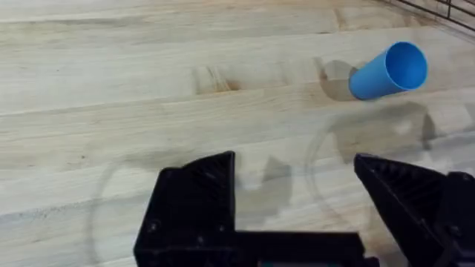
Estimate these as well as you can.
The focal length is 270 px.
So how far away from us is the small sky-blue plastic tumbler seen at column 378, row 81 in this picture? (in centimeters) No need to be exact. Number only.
42
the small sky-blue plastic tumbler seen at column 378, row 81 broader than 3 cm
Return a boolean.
True
